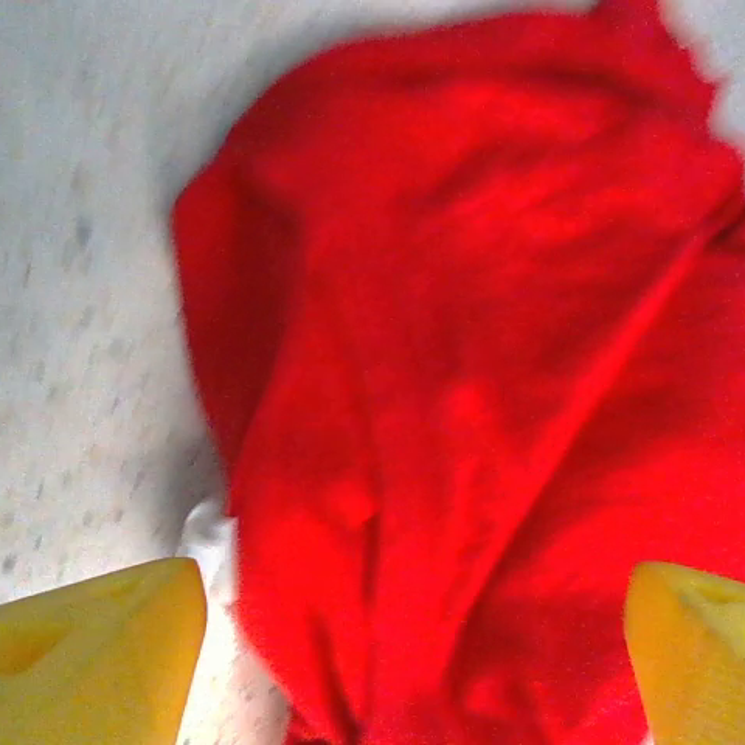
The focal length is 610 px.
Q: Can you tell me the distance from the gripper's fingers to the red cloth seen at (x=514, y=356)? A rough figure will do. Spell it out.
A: Ten centimetres
